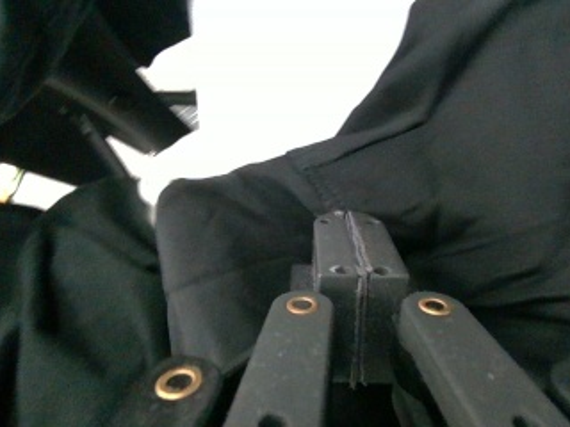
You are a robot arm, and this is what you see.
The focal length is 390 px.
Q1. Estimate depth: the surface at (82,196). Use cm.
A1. ~36.5 cm

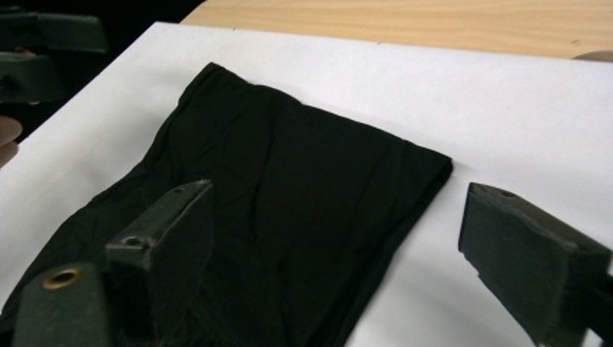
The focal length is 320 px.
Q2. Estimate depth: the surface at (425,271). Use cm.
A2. ~14.9 cm

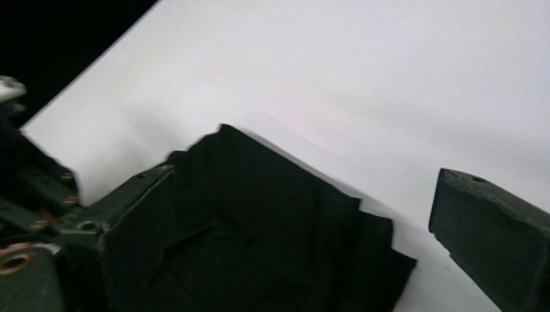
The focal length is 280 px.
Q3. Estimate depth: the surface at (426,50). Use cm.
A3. ~21.2 cm

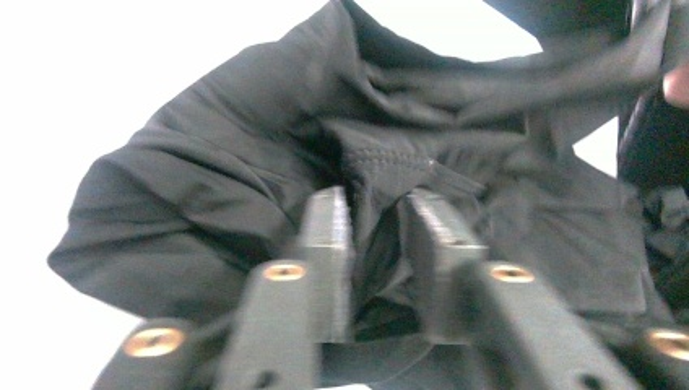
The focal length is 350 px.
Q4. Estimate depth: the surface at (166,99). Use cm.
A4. ~13.9 cm

